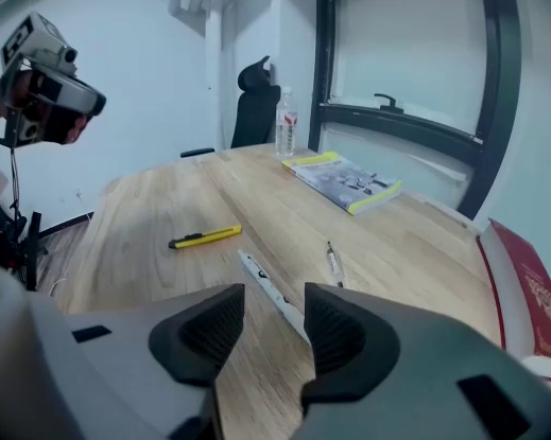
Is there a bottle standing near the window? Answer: Yes, a clear one
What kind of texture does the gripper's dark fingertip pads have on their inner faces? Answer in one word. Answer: Ridged
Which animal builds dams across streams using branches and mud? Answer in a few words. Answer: The beaver
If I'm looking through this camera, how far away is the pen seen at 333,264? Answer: roughly 18.7 cm
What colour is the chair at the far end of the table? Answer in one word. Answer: Black
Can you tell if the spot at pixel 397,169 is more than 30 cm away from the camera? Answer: yes
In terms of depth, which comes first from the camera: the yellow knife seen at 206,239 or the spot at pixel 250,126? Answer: the yellow knife seen at 206,239
